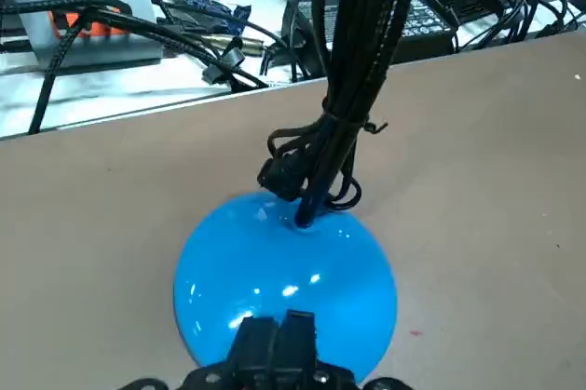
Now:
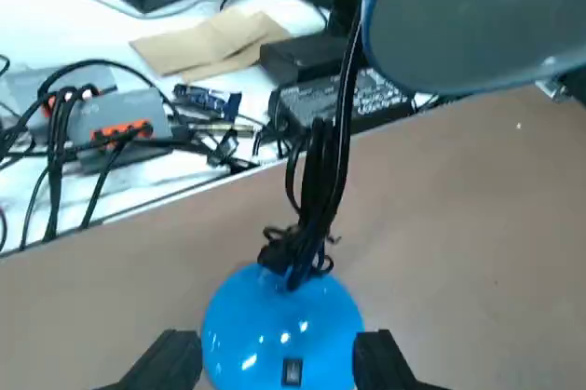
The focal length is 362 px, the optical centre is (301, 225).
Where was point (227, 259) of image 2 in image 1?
[219, 186]
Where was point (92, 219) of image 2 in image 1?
[46, 124]
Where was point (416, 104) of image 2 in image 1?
[458, 43]
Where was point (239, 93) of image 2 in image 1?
[248, 6]
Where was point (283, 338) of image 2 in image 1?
[288, 289]
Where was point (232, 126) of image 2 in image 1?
[237, 36]
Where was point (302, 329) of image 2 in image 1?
[313, 279]
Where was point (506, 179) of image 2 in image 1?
[566, 131]
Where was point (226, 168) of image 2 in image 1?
[227, 87]
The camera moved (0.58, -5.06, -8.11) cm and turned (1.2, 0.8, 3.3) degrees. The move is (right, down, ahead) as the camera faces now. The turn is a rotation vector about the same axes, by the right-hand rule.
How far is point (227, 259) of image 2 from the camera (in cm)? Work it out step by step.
In image 1: (219, 186)
Lens distortion: small
Without the rotation = (219, 186) rotated by (-1.2, -0.8, -3.3) degrees = (212, 198)
Disparity in y = 198 - 259 = -61 px
Pixels from centre = 198 - 225 = -27 px
Depth = (focal length * move down - pixels from centre * move ahead) / disparity = (362 * (-5.06) - (-27) * (-8.11)) / (-61) = (-1831.72 - 218.97) / (-61) = -2050.69 / (-61) = 33.6 cm
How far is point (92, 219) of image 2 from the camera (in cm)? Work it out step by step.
In image 1: (46, 124)
Lens distortion: small
Without the rotation = (46, 124) rotated by (-1.2, -0.8, -3.3) degrees = (34, 146)
Disparity in y = 146 - 219 = -73 px
Pixels from centre = 146 - 225 = -79 px
Depth = (focal length * move down - pixels from centre * move ahead) / disparity = (362 * (-5.06) - (-79) * (-8.11)) / (-73) = (-1831.72 - 640.69) / (-73) = -2472.41 / (-73) = 33.9 cm
